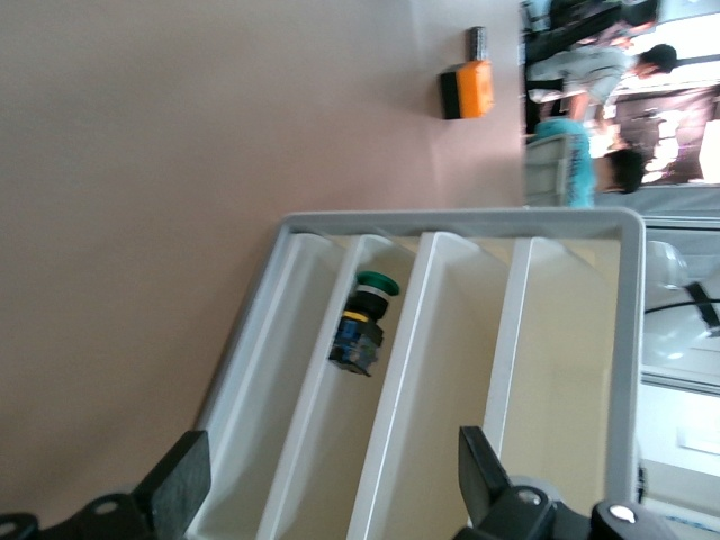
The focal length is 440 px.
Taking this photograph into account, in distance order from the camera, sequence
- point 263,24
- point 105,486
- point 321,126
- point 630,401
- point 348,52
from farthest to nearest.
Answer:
point 348,52 → point 321,126 → point 263,24 → point 105,486 → point 630,401

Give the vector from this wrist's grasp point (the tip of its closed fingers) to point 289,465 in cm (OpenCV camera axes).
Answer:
(-3.9, 6.5, 12.6)

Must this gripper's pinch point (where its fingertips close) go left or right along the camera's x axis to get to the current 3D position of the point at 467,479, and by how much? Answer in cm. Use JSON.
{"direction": "right", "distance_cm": 4.3}

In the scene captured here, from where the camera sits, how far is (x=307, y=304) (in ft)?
1.288

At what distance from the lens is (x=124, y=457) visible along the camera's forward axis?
29.0 centimetres

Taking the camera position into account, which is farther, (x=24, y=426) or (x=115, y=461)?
(x=115, y=461)

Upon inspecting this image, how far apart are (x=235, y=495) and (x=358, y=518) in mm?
130

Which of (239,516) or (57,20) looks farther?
(239,516)

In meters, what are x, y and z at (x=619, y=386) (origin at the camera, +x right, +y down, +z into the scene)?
(0.141, 0.062, 0.238)

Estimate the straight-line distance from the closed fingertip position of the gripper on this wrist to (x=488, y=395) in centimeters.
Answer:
13.6

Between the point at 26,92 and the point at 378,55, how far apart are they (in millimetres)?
419

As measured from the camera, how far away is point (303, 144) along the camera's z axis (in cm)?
43.1

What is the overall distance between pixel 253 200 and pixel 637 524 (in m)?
0.345

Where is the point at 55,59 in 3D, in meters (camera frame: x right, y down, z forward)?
(-0.168, -0.118, 0.236)

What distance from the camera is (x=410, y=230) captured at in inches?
13.47

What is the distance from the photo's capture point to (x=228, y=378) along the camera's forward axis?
347 mm

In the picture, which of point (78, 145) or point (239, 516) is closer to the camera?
point (78, 145)

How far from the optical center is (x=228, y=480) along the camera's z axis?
1.111 ft

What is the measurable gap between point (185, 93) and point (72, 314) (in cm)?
16.8

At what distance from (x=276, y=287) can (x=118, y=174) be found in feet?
0.507

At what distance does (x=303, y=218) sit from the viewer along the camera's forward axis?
1.274 feet

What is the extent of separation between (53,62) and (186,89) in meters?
0.087

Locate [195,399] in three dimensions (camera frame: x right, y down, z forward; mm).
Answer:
(-131, 98, 339)

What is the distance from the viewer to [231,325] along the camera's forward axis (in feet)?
1.203

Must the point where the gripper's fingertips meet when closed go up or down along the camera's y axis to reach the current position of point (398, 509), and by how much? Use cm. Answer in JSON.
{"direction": "down", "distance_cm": 8.9}

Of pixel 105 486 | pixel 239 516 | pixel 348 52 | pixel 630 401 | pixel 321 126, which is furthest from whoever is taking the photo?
pixel 348 52

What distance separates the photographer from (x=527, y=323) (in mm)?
290
